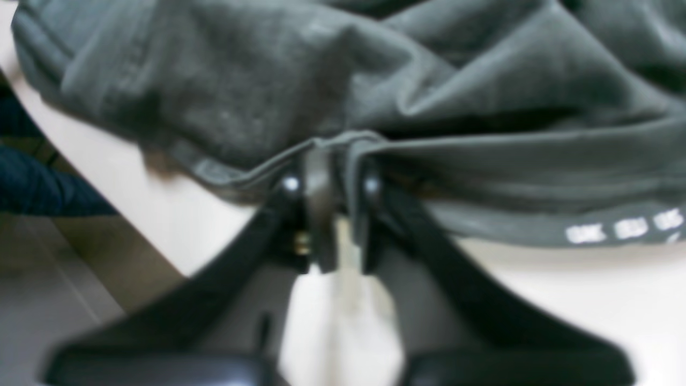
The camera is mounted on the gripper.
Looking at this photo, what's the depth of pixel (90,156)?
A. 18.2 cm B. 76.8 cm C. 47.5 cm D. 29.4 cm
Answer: A.
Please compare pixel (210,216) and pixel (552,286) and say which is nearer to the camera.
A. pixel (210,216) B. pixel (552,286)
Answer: B.
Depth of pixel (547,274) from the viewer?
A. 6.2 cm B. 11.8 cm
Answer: B.
